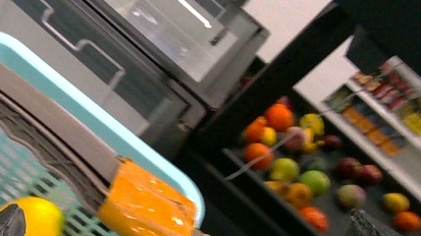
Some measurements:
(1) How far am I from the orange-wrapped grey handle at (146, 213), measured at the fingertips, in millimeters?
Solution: Roughly 93 millimeters.
